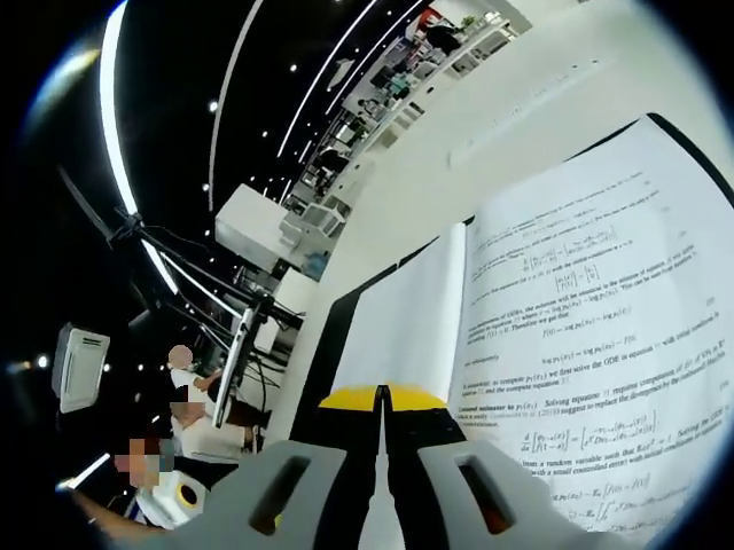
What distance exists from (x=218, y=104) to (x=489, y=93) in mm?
3017

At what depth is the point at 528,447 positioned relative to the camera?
68 mm

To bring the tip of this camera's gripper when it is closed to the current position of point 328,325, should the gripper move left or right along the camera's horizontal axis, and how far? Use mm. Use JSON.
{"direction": "left", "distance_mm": 85}

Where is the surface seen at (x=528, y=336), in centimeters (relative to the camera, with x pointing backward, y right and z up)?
(-9.9, 7.3, -2.7)

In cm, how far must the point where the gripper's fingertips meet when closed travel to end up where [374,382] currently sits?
8.2

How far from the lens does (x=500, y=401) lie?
0.305 feet

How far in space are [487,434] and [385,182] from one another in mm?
605

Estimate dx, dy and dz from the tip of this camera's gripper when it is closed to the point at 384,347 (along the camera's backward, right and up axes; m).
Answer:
(-0.090, 0.003, 0.000)

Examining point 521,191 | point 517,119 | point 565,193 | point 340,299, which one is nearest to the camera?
point 565,193

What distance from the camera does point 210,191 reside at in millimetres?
3159

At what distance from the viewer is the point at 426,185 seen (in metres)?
0.349

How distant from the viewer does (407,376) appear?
165 mm

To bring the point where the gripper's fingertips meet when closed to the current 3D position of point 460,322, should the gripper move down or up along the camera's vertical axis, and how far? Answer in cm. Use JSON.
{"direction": "up", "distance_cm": 3.5}

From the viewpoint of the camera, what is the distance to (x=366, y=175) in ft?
7.600

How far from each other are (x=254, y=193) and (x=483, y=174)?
15.973ft

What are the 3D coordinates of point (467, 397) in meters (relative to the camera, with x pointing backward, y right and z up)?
(-0.111, 0.048, -0.062)

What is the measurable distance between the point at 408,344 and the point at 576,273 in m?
0.132

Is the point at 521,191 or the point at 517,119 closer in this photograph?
the point at 521,191

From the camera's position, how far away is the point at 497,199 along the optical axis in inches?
6.58

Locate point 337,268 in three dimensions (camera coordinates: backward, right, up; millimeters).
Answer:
(-554, -90, 27)

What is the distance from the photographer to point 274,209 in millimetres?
4140

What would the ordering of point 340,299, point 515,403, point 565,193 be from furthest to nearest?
point 340,299 > point 565,193 > point 515,403

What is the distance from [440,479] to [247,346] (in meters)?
0.514

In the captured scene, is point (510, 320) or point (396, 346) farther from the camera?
point (396, 346)

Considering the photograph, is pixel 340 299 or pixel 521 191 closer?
pixel 521 191

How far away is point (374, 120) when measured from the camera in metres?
4.690

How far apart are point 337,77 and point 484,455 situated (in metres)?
6.641
